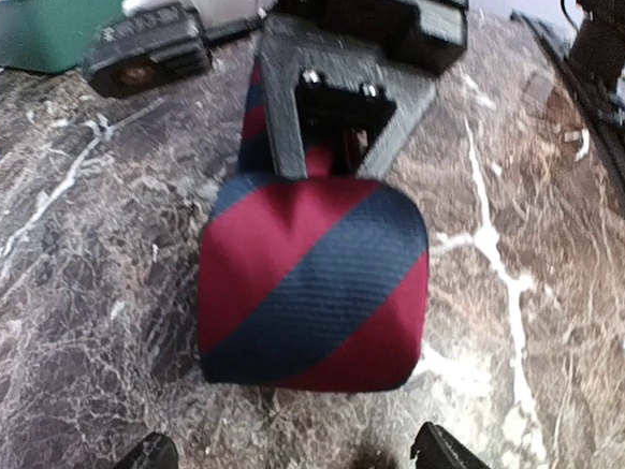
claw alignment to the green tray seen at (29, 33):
Left: 0.216 m and up: 0.168 m
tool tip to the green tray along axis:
0.204 m
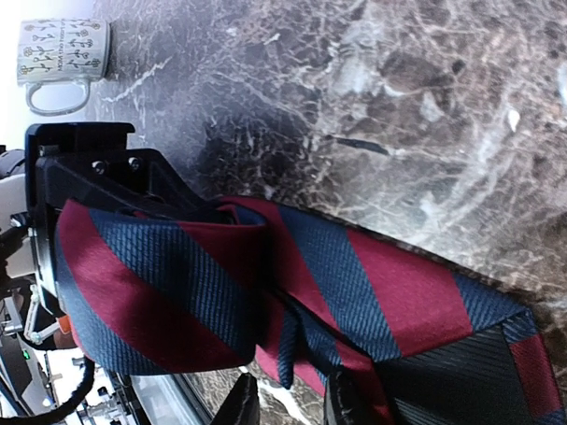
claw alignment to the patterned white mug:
Left: 0.266 m and up: 0.154 m
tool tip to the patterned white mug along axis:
0.263 m
